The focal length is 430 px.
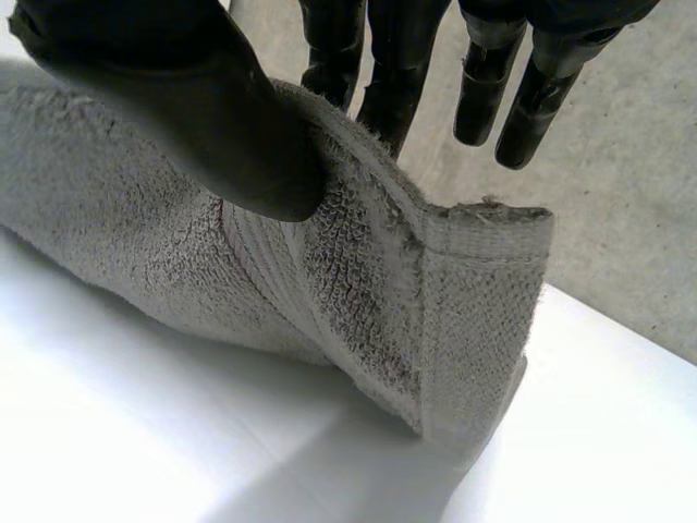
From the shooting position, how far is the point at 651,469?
1.190 ft

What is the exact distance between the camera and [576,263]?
616 mm

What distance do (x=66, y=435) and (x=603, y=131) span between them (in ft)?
2.17

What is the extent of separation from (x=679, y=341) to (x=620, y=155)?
0.26m

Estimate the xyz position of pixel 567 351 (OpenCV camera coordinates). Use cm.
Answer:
(25.2, 10.6, 48.2)

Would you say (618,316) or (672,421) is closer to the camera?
(672,421)

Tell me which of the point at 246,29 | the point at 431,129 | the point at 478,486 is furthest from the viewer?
the point at 246,29

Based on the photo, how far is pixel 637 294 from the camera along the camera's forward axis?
57.8 cm

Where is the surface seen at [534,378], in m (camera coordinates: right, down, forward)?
(0.188, 0.120, 0.423)

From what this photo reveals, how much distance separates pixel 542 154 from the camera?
61.7 centimetres

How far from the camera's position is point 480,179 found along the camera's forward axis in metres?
0.68

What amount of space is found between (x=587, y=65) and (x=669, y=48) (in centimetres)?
8.6

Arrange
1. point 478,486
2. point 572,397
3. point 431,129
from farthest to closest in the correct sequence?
1. point 431,129
2. point 572,397
3. point 478,486

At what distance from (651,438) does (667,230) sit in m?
0.28

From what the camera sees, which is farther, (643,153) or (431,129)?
(431,129)

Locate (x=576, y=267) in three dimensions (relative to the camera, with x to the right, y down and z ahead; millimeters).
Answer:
(335, 14, 617)

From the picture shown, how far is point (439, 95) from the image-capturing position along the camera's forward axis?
69.5 cm

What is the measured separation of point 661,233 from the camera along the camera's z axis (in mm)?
551

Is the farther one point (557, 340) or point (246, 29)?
point (246, 29)

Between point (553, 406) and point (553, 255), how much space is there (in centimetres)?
30.3

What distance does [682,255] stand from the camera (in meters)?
0.54

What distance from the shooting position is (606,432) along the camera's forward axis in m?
0.39

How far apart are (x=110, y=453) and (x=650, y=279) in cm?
63.6
